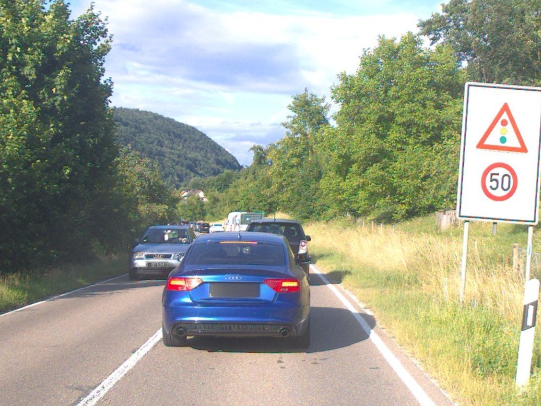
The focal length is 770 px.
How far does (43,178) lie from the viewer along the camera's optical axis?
19072 millimetres

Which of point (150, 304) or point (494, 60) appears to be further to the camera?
point (494, 60)

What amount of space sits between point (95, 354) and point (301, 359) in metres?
2.41

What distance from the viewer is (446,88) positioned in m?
51.3

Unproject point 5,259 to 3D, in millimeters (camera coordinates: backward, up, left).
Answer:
(-18564, -1285, 6273)

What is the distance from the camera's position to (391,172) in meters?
47.7

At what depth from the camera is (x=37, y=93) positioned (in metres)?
20.6

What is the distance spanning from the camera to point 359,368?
830 centimetres

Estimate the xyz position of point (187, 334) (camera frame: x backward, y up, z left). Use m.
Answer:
(-8.84, -1.43, 0.94)

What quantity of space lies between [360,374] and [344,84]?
144ft

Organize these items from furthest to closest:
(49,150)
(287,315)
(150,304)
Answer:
(49,150)
(150,304)
(287,315)

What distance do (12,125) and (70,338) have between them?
9393 millimetres

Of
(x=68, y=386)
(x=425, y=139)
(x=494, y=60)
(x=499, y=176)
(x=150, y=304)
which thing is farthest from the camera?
(x=494, y=60)

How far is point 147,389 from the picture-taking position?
715cm

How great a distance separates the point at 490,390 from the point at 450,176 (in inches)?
1319

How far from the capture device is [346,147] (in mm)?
48061

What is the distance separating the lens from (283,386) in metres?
7.37

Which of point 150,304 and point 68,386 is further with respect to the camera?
point 150,304

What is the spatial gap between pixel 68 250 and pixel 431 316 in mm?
18307

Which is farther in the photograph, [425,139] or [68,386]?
[425,139]

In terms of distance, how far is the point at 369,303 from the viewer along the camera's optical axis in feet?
49.8

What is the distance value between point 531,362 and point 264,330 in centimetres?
290

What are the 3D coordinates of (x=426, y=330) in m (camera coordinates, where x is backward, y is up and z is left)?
(-10.24, -1.63, -2.09)
